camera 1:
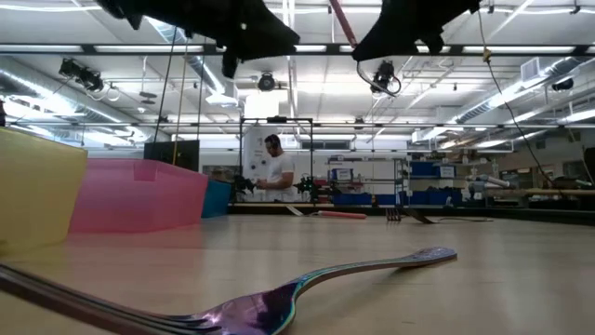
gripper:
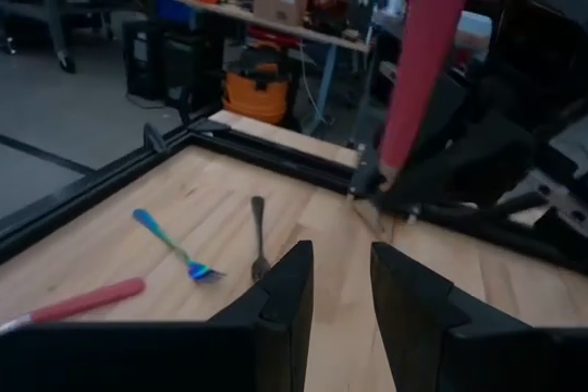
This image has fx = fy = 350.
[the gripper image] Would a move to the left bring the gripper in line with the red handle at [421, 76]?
no
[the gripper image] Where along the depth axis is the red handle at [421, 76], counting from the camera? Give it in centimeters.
14.0 cm
